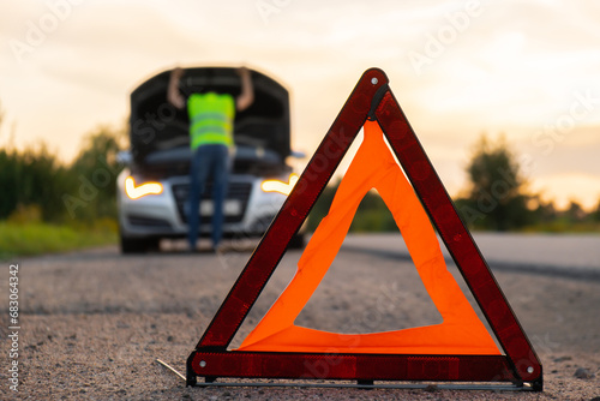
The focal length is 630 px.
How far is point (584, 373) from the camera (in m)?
3.010
